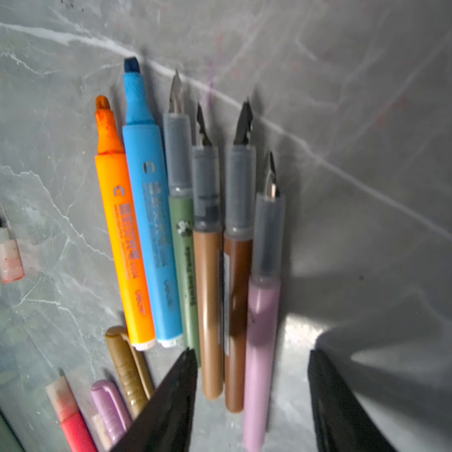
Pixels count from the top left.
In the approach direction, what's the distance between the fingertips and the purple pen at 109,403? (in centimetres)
4.9 cm

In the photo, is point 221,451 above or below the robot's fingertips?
below

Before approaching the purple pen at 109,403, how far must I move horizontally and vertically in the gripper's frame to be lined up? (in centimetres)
left 10.3 cm, down 11.2 cm

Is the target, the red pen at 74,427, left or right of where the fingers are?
left

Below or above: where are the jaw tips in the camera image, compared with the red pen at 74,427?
above

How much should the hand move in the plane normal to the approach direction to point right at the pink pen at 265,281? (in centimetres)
right 0.7 cm, up 2.7 cm

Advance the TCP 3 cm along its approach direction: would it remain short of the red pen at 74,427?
yep

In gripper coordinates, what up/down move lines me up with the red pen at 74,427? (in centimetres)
down 18.5 cm

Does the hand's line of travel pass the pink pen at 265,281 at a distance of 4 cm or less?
yep

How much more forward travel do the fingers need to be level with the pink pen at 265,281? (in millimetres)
10 mm

